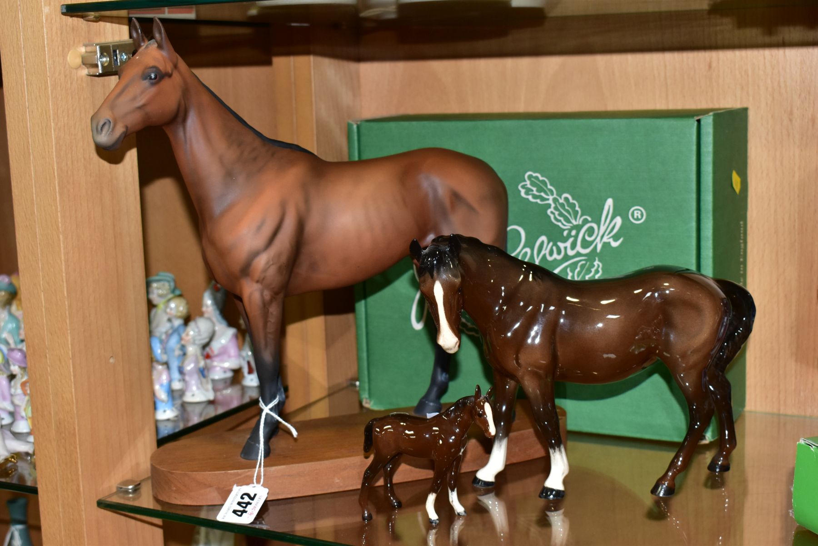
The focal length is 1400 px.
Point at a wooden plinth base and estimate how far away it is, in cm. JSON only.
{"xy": [307, 459], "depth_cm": 87.0}
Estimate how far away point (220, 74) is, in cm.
103.5
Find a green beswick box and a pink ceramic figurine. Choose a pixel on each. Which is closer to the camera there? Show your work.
Green beswick box: pixel (571, 236), depth: about 93.0 cm
Pink ceramic figurine: pixel (221, 340), depth: about 104.9 cm
Compare the depths: 93.0 < 104.9
Closer to the camera: green beswick box
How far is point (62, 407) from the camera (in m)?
0.852
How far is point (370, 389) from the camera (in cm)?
101.4
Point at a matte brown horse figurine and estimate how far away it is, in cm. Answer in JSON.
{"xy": [290, 199], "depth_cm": 85.2}
